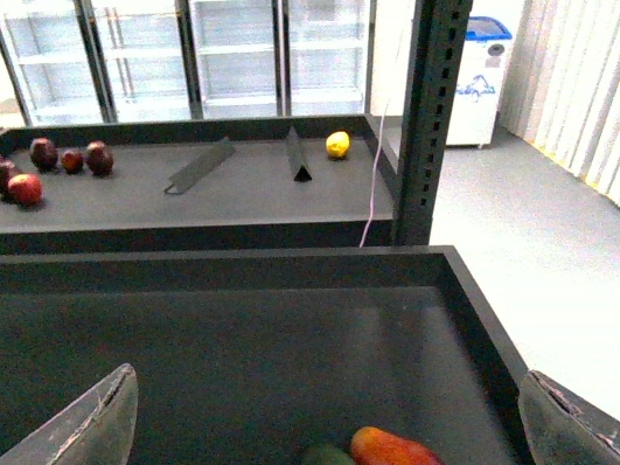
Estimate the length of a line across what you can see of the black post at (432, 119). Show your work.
Real size ≈ 6.9 cm
Edge pixels: (403, 114), (449, 122)
Apparent size = √((449 - 403)² + (122 - 114)²) = 47 px
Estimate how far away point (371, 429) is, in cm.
53.6
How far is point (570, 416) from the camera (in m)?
0.083
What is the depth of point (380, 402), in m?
0.597
